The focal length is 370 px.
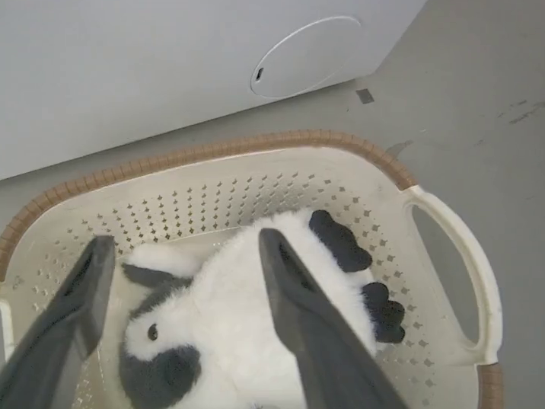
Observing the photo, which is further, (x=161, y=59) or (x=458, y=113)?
(x=458, y=113)

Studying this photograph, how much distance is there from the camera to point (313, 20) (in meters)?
0.33

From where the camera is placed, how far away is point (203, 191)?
301 mm

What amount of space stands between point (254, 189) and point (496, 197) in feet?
1.03

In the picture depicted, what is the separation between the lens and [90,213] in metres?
0.26

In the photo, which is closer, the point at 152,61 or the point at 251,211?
the point at 152,61

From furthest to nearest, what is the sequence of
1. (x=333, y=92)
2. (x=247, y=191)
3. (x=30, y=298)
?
(x=333, y=92) → (x=247, y=191) → (x=30, y=298)

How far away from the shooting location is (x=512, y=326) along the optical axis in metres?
0.43

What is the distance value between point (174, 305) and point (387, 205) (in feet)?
0.58

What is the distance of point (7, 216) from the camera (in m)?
0.35

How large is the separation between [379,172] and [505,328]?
0.844 ft

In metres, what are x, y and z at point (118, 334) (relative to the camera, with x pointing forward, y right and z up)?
(0.331, -0.146, -0.126)

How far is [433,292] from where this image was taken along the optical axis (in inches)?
10.82

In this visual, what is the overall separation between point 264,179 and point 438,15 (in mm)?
427

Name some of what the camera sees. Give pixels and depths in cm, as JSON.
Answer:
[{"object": "round access cover", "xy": [305, 56], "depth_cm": 37.5}]

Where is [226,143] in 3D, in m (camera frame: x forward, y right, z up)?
(0.268, -0.034, 0.044)

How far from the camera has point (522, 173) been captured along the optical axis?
50.4 cm

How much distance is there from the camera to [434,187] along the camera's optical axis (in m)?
0.47
